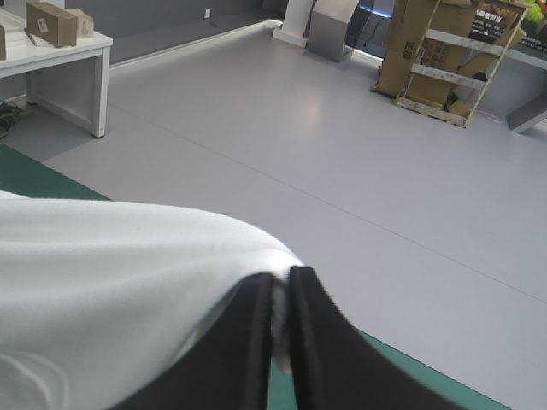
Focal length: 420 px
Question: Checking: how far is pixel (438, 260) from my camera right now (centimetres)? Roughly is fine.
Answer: About 203cm.

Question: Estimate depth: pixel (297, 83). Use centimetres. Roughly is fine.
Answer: About 366cm.

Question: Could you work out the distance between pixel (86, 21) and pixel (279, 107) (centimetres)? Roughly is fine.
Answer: ~146cm

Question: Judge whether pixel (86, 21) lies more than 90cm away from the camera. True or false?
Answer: true

